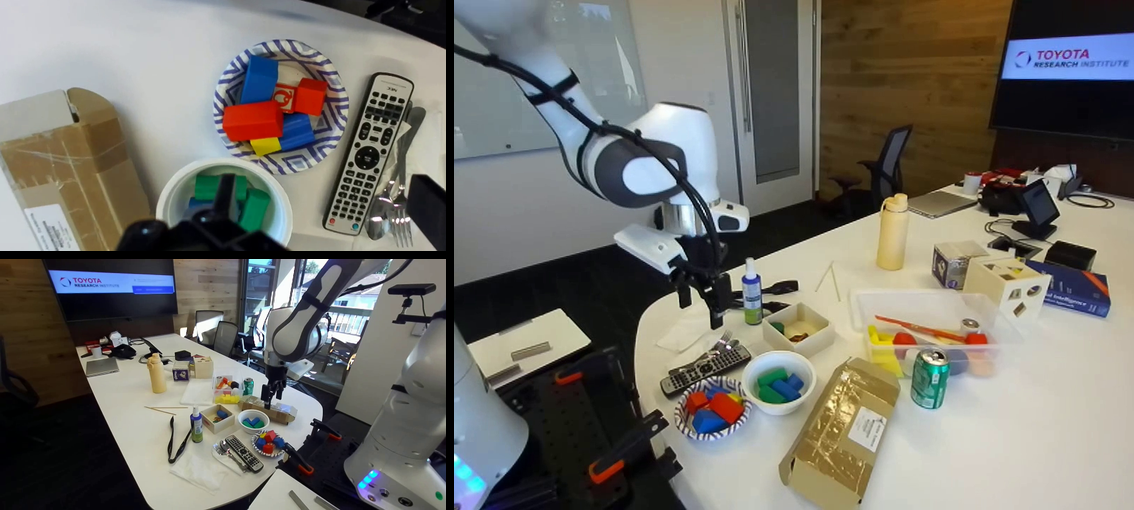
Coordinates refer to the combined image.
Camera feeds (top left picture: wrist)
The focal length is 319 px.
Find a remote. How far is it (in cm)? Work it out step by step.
Location: (368, 154)
Edges: (339, 232), (395, 74)
Size in the image = sqrt((395 - 339)**2 + (232 - 74)**2) = 168 px
Actual size ~ 20.4 cm
Depth = focal length * actual size / size in the image = 319 * 20.4 / 168 = 38.7 cm
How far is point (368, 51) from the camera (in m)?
0.373
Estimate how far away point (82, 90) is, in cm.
33.7
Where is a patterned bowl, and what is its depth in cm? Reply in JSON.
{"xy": [334, 101], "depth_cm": 36.4}
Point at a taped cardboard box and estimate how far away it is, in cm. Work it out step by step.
Location: (79, 175)
Edges: (23, 214), (132, 161)
Size in the image = sqrt((132 - 23)**2 + (214 - 161)**2) = 121 px
Actual size ~ 13.6 cm
Depth = focal length * actual size / size in the image = 319 * 13.6 / 121 = 35.9 cm
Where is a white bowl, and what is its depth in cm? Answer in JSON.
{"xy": [224, 165], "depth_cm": 36.0}
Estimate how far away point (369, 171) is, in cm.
39.1
